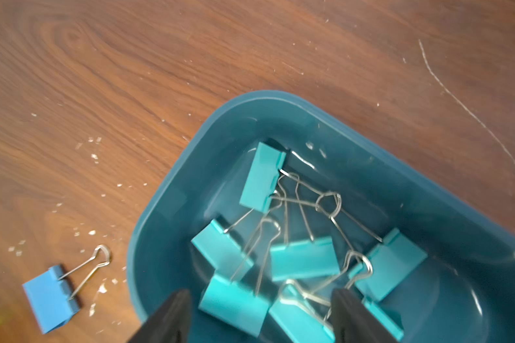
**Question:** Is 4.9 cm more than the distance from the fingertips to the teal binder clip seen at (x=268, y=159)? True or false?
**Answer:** false

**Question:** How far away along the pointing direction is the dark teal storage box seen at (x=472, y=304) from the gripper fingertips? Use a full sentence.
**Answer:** Ignoring sideways offset, the dark teal storage box seen at (x=472, y=304) is ahead of the fingertips along the approach axis by 4.2 cm.

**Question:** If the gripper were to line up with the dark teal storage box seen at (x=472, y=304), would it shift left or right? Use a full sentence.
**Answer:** To bring the tool in line with the dark teal storage box seen at (x=472, y=304), nudge it right.

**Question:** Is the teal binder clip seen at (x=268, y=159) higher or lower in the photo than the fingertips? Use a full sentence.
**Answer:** In the photo, the teal binder clip seen at (x=268, y=159) appears higher than the fingertips.

